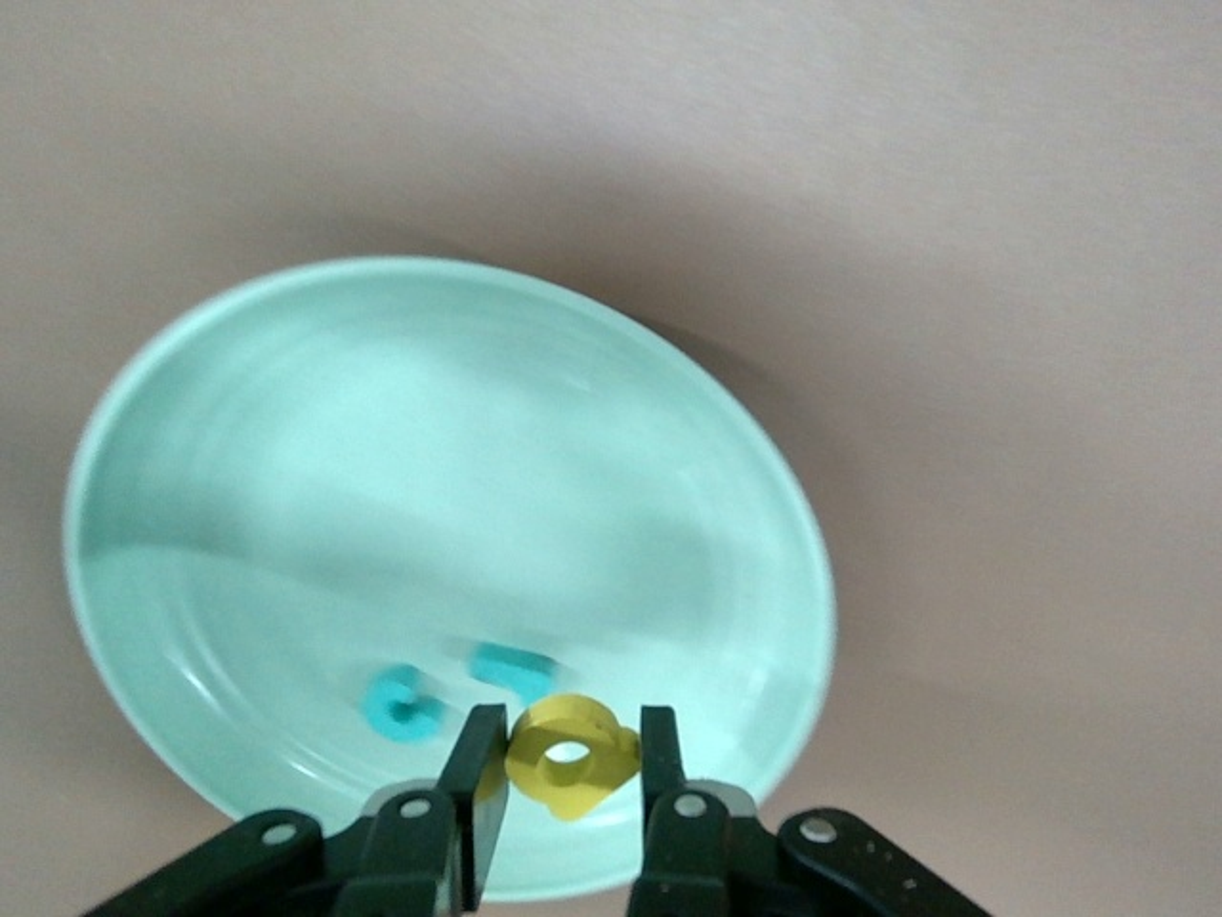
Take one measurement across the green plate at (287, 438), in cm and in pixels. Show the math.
True span ≈ 18.6 cm
Edges: (65, 564), (809, 512)
Span in pixels = √((809 − 65)² + (564 − 512)²) = 746 px
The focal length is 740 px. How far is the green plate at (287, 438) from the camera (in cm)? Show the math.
Depth = focal length × true span / span in pixels = 740 × 18.6 / 746 = 18.5 cm
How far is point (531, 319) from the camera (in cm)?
17.0
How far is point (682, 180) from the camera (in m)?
0.17
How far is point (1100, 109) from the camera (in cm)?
15.8
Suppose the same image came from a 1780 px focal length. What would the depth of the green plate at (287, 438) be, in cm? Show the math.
Depth = focal length × true span / span in pixels = 1780 × 18.6 / 746 = 44.4 cm
